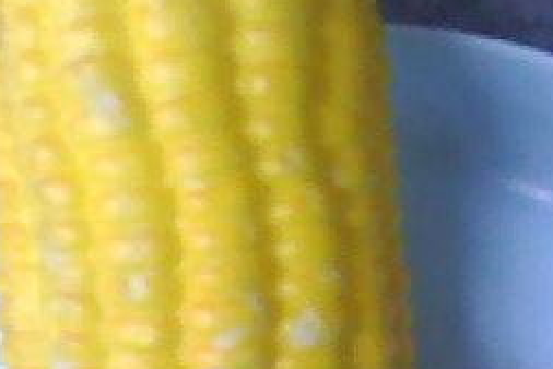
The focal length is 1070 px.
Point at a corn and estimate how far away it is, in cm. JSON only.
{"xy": [175, 31], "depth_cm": 11.0}
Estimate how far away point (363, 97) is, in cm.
11.9
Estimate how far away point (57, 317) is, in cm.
11.3
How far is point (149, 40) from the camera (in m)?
0.11
